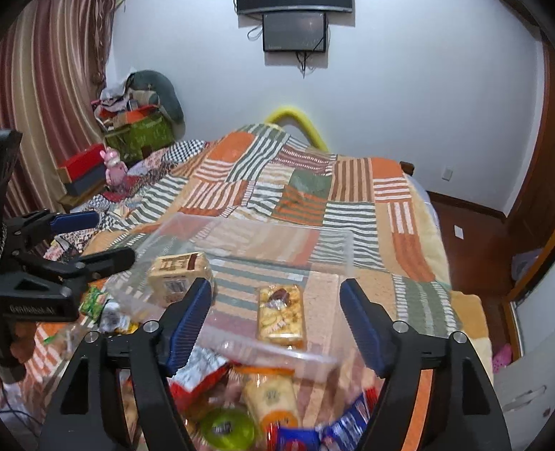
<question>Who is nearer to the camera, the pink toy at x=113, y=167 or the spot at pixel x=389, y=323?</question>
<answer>the spot at pixel x=389, y=323</answer>
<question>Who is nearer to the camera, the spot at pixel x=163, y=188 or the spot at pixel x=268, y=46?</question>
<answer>the spot at pixel x=163, y=188</answer>
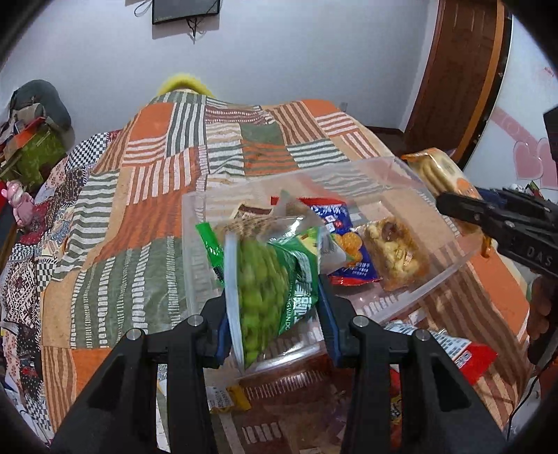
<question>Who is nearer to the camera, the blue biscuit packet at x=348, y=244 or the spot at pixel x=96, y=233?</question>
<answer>the blue biscuit packet at x=348, y=244</answer>
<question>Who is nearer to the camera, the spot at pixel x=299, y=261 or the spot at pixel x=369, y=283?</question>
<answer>the spot at pixel x=299, y=261</answer>
